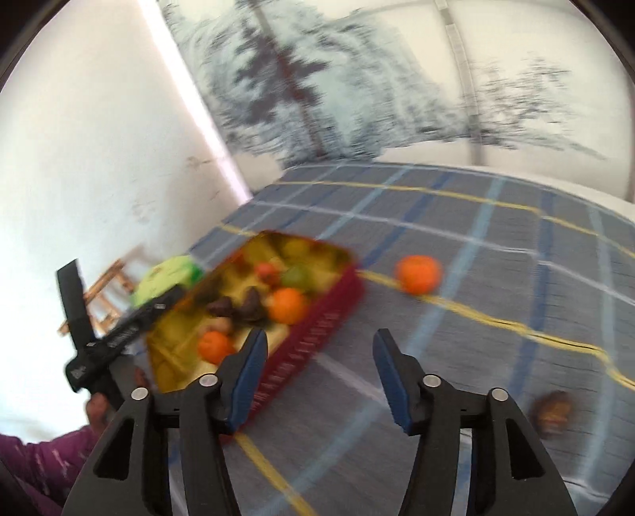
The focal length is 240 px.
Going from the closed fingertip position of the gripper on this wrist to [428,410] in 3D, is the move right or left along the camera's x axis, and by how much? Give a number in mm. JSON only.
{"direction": "right", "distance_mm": 34}

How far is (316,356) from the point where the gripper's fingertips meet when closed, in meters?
0.10

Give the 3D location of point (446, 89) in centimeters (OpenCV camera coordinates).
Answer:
(30.9, -43.1, 40.9)

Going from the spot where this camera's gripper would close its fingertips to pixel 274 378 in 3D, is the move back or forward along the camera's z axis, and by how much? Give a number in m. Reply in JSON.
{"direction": "forward", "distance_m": 0.059}

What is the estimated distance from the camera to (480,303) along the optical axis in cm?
19.5

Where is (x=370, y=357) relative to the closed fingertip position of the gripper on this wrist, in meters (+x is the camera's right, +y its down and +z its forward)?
(0.044, 0.041, 0.072)

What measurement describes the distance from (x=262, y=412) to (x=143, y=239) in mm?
990

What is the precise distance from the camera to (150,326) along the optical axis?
16.6 cm

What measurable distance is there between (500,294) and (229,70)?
3.280ft

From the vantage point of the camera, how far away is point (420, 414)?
0.06m

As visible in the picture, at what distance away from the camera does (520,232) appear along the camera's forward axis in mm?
234

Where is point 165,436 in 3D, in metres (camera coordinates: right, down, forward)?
(-0.053, 0.058, 0.057)

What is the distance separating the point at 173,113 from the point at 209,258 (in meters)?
0.86

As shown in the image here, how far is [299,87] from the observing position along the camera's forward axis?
0.59 meters

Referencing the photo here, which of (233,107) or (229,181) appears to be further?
(229,181)

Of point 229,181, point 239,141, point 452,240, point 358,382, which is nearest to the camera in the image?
point 358,382

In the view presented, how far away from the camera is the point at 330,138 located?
0.69 metres

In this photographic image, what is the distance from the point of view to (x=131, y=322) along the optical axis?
6.22 inches

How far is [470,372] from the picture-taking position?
154 millimetres

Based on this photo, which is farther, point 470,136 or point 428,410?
point 470,136

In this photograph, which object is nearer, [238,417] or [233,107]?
[238,417]

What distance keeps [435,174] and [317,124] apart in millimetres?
437

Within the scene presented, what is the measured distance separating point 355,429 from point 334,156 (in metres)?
0.76

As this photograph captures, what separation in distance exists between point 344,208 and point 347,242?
0.339 ft

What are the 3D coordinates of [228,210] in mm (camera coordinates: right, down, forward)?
(-448, -291, 1141)

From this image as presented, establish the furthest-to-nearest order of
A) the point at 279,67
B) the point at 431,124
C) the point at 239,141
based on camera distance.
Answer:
the point at 239,141 > the point at 279,67 > the point at 431,124

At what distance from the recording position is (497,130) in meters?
0.40
